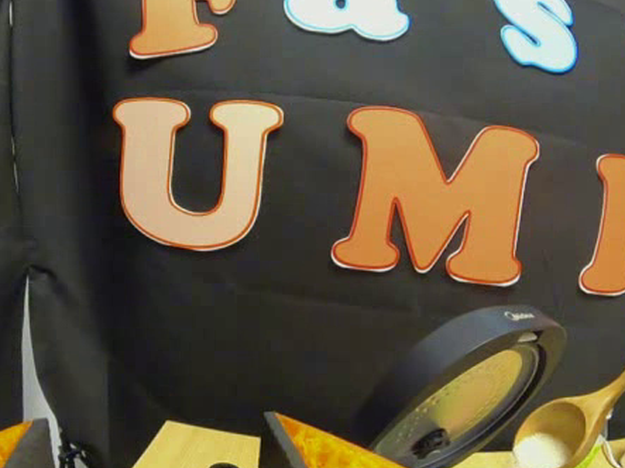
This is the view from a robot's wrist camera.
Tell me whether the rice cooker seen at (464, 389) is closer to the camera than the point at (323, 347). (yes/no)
Yes.
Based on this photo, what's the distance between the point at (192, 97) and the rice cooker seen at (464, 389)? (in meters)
Roughly 0.722 m.
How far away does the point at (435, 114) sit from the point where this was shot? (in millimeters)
784 mm or so.
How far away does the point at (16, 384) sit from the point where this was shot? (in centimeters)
About 82.6 cm.
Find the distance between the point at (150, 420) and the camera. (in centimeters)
Roughly 97.2 cm.
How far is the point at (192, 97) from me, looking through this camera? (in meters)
0.810 m.
